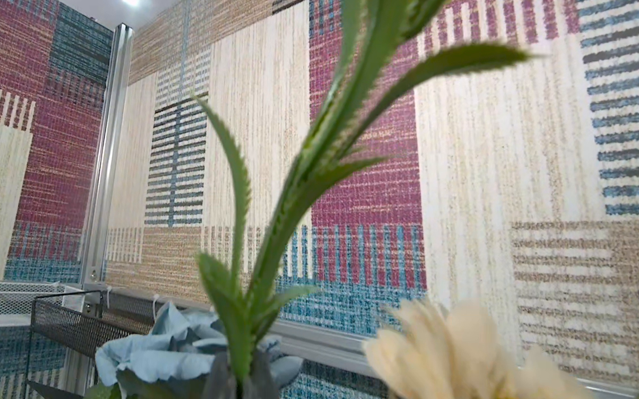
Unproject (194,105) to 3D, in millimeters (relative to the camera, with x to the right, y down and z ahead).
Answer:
(-222, -156, 634)

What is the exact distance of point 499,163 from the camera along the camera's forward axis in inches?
16.07

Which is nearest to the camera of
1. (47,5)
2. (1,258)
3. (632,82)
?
(632,82)

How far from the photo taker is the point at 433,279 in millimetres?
428

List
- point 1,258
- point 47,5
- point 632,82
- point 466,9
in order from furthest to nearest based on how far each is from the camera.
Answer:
point 47,5
point 1,258
point 466,9
point 632,82

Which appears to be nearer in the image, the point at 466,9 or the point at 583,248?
the point at 583,248

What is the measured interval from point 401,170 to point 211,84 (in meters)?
0.35

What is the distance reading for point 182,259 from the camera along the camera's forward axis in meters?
0.61

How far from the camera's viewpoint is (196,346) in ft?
0.55

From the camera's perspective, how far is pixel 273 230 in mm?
88

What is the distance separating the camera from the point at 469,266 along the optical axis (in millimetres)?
414

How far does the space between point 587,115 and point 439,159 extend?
0.12 meters

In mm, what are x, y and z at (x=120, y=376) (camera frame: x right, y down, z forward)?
(-89, 74, 162)

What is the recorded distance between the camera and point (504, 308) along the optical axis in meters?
0.40

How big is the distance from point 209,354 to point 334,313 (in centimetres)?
31.4

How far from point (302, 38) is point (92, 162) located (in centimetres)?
52.5

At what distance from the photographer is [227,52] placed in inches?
23.81

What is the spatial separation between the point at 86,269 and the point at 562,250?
74.0 cm

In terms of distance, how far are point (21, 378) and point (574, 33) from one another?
2.973ft

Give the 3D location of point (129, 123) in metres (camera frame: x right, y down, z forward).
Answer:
(-0.405, -0.150, 0.738)

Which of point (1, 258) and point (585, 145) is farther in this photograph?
point (1, 258)

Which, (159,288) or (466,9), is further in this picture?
(159,288)

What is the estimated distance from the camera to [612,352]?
0.36 metres
